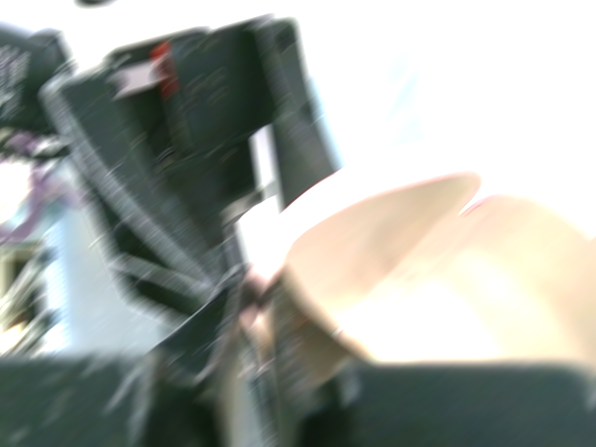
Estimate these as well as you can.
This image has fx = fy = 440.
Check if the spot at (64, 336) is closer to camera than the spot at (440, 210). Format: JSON {"answer": false}
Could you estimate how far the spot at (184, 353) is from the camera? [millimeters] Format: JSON {"answer_mm": 74}
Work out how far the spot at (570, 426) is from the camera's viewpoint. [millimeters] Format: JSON {"answer_mm": 31}
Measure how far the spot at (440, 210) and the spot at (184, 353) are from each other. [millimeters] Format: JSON {"answer_mm": 115}
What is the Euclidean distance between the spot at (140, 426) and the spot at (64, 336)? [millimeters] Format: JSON {"answer_mm": 808}
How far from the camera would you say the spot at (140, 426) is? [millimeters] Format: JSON {"answer_mm": 28}
